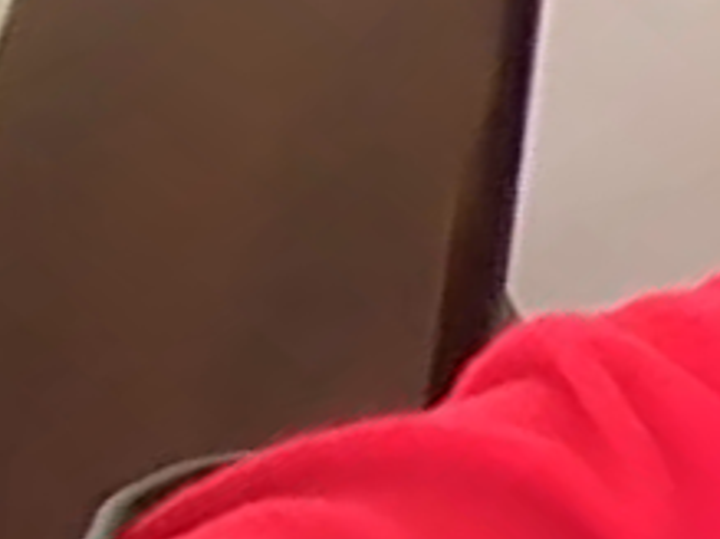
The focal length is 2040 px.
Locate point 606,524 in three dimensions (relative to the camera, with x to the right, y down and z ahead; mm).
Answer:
(35, 36, 285)

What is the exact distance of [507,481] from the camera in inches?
11.39

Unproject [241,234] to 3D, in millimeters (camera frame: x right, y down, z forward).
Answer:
(-65, -19, 1128)

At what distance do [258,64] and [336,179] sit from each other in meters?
0.079

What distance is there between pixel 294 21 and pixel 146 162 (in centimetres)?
11.1

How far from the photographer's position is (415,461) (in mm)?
298

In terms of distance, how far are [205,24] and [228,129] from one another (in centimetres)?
5.9

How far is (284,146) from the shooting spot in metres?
1.107

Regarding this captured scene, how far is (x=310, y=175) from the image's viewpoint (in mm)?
1118

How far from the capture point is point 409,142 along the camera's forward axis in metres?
1.104

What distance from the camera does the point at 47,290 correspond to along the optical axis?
114.9cm

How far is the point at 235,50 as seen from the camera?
108.6 cm

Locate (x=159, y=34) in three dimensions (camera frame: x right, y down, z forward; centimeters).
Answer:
(-10.7, -12.5, 109.8)

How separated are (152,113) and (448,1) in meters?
0.171

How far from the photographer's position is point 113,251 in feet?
3.682

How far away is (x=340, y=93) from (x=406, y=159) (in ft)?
0.189

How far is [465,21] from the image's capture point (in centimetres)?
107.8
